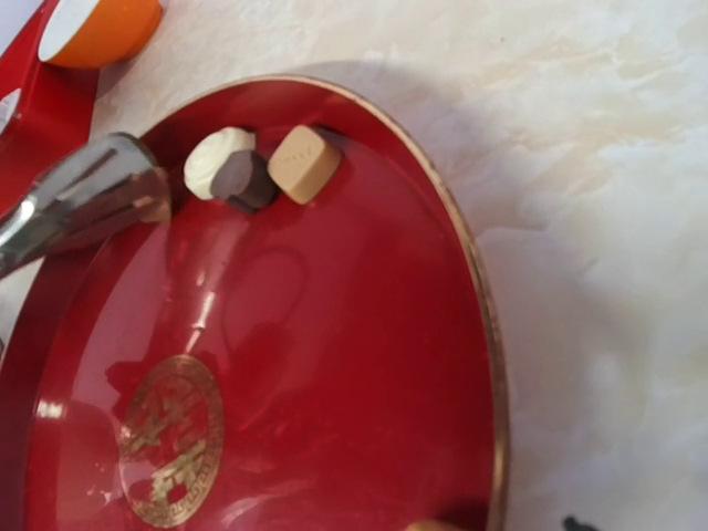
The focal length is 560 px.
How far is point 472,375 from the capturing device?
146 mm

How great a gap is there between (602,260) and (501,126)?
2.27 inches

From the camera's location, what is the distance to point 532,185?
6.33 inches

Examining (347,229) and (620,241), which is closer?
(620,241)

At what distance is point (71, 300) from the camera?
309 mm

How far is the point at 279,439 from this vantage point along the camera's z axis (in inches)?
7.15

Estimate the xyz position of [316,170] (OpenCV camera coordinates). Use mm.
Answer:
(-12, -35, 206)

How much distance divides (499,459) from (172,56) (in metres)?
0.335

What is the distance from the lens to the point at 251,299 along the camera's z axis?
215mm

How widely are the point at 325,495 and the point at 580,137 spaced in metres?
0.131

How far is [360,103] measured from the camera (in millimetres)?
178

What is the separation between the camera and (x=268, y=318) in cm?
20.5

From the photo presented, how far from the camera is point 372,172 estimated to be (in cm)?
19.6

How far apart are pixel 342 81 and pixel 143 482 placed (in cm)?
18.8

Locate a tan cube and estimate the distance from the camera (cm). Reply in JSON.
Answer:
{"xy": [304, 164], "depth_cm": 20.7}

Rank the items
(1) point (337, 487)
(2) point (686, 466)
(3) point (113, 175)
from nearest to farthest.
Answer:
(2) point (686, 466)
(1) point (337, 487)
(3) point (113, 175)

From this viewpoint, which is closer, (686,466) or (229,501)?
(686,466)

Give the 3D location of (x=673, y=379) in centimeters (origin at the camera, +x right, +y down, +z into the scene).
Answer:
(7.6, 2.7, 12.0)
